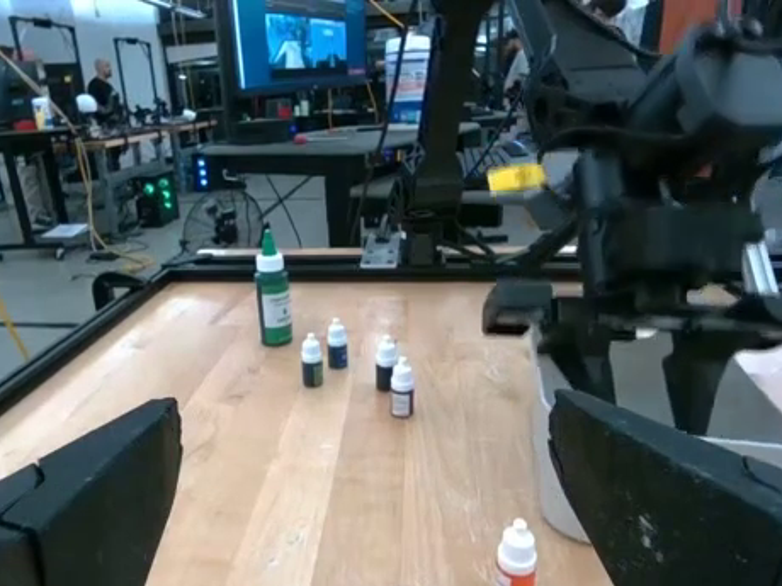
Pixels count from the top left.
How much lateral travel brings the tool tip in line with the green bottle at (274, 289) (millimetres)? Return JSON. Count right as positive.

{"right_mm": -48}

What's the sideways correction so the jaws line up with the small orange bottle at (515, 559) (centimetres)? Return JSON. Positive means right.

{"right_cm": 8.7}

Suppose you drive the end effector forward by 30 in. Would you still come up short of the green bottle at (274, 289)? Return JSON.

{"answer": false}

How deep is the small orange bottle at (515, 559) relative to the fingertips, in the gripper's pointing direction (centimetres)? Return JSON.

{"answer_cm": 10.8}

